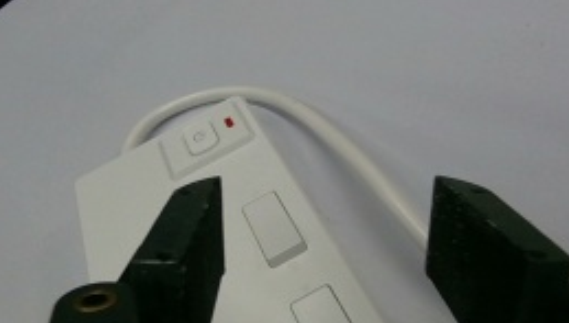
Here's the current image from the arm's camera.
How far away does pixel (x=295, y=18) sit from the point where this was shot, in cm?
I'd say 28.9cm.

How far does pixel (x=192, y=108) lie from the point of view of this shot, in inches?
10.3in or so.

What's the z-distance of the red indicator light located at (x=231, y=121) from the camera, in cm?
The camera is 20.4cm from the red indicator light located at (x=231, y=121).

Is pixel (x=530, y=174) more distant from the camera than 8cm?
Yep

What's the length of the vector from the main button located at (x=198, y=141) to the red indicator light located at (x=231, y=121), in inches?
My estimate is 0.6in.

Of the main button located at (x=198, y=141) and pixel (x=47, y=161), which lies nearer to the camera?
The nearer one is the main button located at (x=198, y=141).

